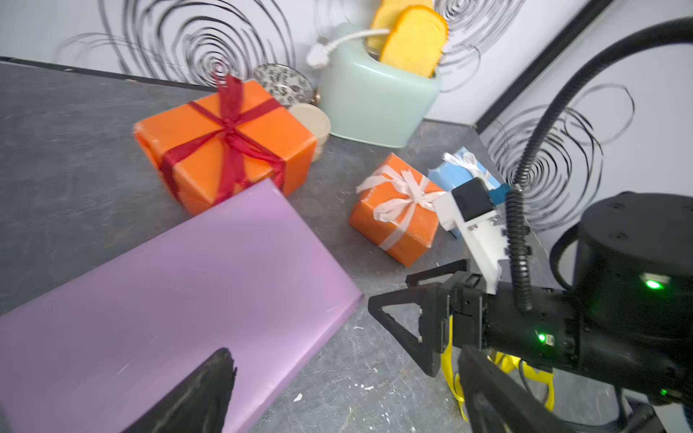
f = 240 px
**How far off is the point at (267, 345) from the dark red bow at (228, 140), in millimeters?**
232mm

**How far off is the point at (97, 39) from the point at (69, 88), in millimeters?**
96mm

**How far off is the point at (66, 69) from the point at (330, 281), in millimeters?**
583mm

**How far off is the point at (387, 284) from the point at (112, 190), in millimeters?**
437mm

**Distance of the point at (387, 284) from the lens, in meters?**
0.419m

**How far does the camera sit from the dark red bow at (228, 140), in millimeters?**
307mm

